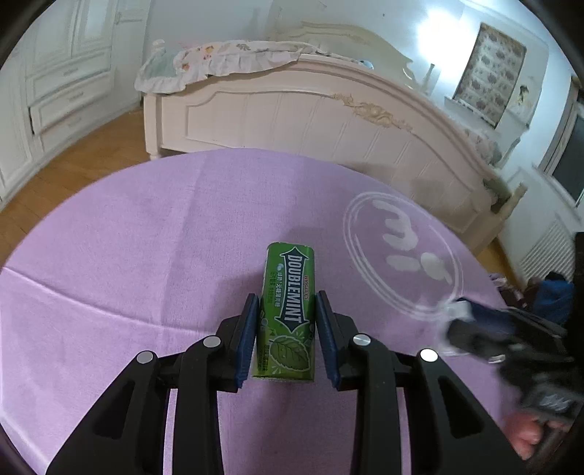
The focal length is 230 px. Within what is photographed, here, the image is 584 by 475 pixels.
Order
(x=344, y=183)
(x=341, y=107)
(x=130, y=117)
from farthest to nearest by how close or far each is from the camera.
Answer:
1. (x=130, y=117)
2. (x=341, y=107)
3. (x=344, y=183)

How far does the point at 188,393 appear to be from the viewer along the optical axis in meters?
0.05

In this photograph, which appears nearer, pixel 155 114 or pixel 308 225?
pixel 308 225

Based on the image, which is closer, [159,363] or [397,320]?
[159,363]

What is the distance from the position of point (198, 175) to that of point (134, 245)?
0.09m

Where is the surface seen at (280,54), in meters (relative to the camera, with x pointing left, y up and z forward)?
(0.024, 0.633, 0.554)

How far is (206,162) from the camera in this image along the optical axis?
207 millimetres

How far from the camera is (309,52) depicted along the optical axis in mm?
551

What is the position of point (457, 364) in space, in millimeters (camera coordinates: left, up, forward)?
(-145, -102, 130)

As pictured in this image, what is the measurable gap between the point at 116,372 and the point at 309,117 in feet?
2.94

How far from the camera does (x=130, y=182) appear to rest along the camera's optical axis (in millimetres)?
164

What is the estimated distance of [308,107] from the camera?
73.3 centimetres

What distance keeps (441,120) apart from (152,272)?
3.163 ft

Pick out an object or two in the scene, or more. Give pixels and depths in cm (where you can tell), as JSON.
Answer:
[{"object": "purple round rug", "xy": [146, 256], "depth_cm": 13.0}, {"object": "green Doublemint gum container", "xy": [290, 311], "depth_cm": 11.2}, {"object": "radiator", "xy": [544, 249]}, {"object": "cream bed footboard", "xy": [329, 121], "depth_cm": 76.1}]

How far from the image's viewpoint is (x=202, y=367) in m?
0.06

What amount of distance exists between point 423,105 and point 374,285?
816 millimetres

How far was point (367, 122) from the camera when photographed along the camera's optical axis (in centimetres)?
73.2

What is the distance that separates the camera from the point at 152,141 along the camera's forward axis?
2.901 feet
